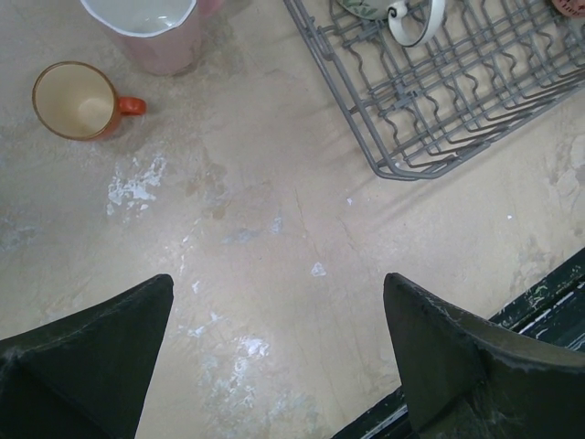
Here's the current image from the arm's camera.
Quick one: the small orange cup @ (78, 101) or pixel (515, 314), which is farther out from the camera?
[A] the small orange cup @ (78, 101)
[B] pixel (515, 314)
[B]

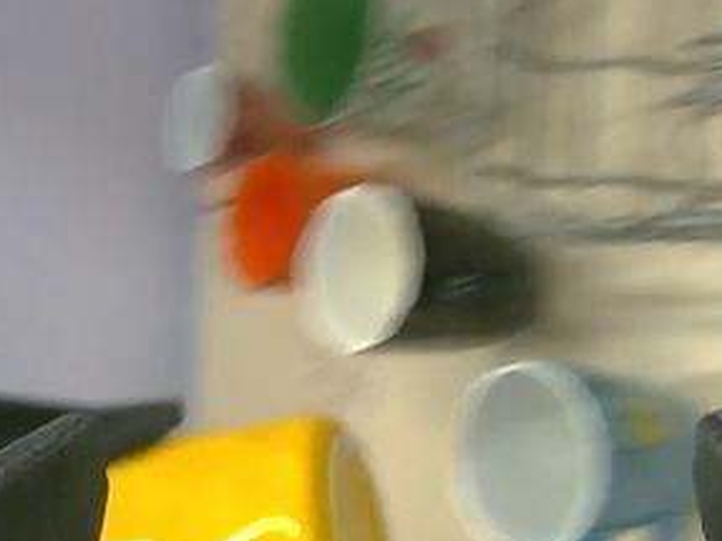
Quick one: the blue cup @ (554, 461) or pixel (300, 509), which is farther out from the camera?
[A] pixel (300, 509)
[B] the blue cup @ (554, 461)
[B]

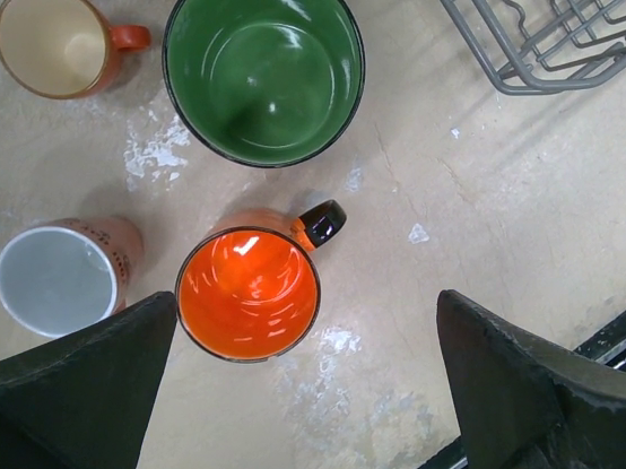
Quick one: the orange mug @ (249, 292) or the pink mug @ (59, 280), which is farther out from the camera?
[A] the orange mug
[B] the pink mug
[A]

